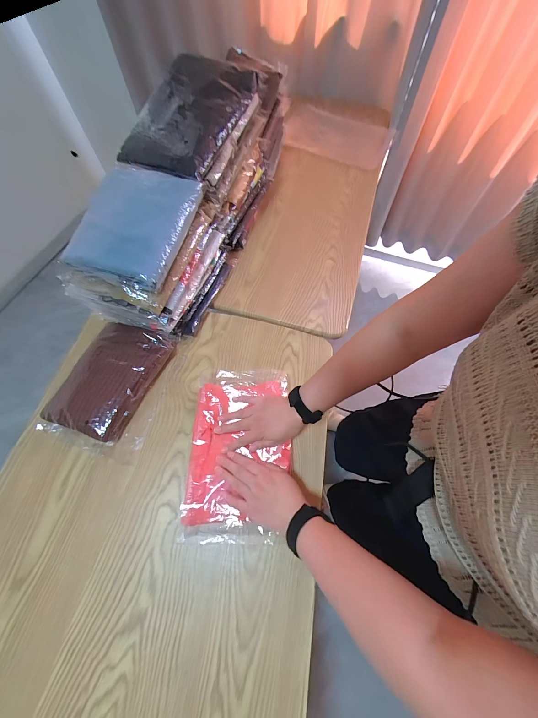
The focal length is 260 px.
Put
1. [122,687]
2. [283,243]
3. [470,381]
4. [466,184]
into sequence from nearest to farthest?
[470,381] → [122,687] → [283,243] → [466,184]

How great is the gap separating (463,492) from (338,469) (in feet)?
3.27

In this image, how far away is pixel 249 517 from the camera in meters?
0.41

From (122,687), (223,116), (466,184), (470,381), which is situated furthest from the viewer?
(466,184)

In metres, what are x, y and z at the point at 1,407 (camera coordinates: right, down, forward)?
(-1.307, 0.236, 1.274)

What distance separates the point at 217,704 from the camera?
361 mm

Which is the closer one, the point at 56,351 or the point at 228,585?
the point at 228,585

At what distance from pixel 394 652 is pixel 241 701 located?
324 mm

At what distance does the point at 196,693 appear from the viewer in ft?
1.20

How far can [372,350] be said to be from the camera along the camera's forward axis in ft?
1.18

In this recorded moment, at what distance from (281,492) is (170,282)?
0.42m

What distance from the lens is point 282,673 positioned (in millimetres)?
384

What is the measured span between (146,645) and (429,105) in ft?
5.79

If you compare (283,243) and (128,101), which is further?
(128,101)

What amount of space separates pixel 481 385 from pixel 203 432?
0.42m

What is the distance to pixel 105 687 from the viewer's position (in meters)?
0.37

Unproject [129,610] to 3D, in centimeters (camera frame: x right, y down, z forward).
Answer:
(-21.6, 38.8, 40.3)

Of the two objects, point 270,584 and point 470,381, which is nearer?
point 470,381

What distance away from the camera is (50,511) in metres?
0.47

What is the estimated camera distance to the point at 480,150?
115.2 cm

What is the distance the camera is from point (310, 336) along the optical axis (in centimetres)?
62.9

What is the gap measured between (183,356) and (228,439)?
22.9cm

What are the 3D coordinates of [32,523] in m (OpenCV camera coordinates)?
(-0.415, 0.288, 0.458)
